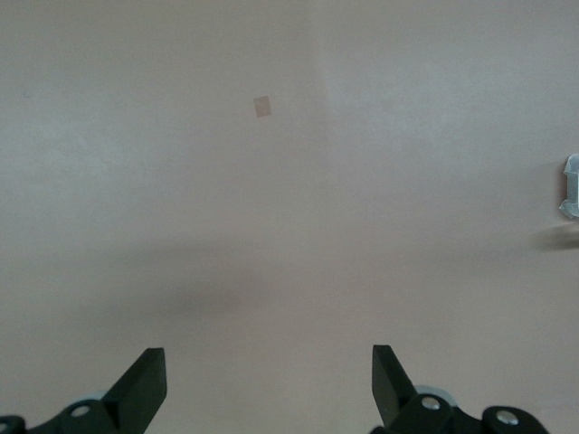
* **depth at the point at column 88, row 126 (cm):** 56
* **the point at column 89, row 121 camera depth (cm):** 56
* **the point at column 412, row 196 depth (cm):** 57
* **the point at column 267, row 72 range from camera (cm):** 54
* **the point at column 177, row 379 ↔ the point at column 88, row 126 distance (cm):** 45
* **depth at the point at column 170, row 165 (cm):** 57
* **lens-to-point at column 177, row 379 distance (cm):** 62
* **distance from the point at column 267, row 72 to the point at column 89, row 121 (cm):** 30
